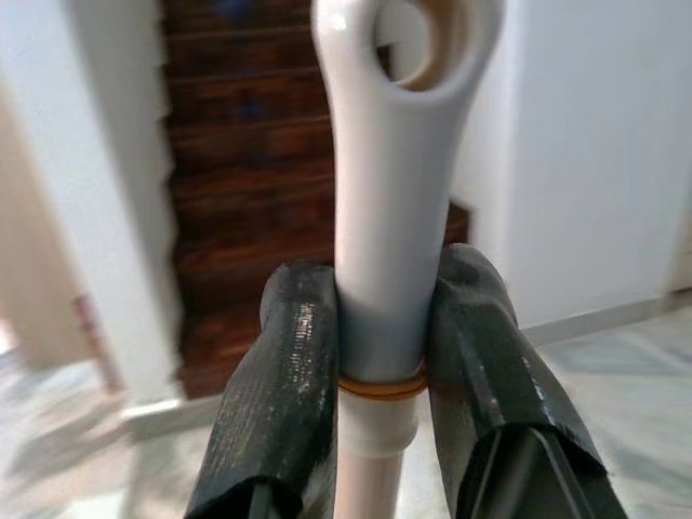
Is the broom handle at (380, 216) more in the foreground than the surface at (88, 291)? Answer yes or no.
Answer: Yes.
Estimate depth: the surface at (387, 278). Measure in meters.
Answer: Somewhere near 0.078 metres.
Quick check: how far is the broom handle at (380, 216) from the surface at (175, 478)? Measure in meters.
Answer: I get 1.129 metres.
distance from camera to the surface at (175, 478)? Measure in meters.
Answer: The surface at (175, 478) sits about 0.998 metres away.
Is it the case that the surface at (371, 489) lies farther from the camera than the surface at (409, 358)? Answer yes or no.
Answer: Yes.
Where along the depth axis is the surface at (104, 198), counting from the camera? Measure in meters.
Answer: The depth is 0.871 metres.
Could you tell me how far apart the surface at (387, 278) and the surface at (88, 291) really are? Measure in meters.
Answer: 1.015 metres
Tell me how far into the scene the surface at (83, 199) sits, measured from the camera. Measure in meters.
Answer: It's about 0.865 metres away.
